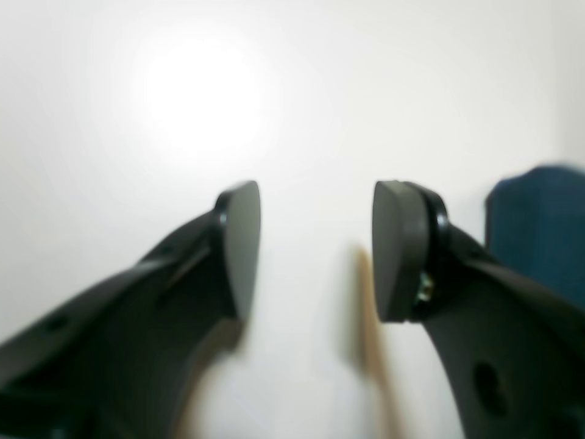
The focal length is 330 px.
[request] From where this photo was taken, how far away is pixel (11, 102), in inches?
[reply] 4.6 in
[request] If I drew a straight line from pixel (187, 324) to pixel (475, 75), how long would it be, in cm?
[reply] 17.8 cm
